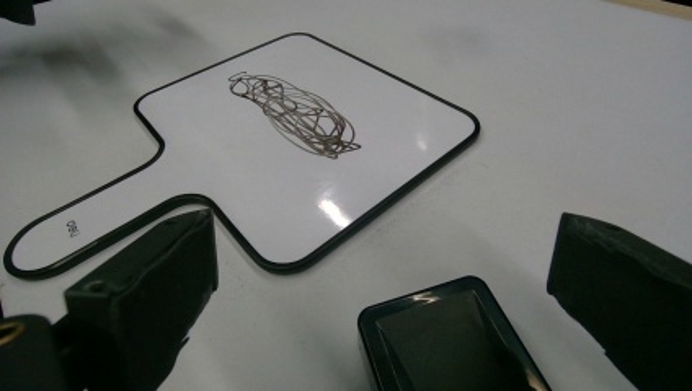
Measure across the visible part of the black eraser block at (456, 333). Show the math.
True size ≈ 5.2 cm
Edge pixels: (359, 333), (516, 333)
Size in pixels = 516 − 359 = 157 px
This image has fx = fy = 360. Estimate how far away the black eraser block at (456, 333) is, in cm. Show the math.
Distance = focal length × true size ÷ size in pixels = 360 × 5.2 ÷ 157 = 11.9 cm
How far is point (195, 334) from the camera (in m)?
0.15
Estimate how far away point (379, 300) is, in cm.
15.5
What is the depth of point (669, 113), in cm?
22.6
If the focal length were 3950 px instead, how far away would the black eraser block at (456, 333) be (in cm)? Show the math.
Distance = focal length × true size ÷ size in pixels = 3950 × 5.2 ÷ 157 = 130.8 cm
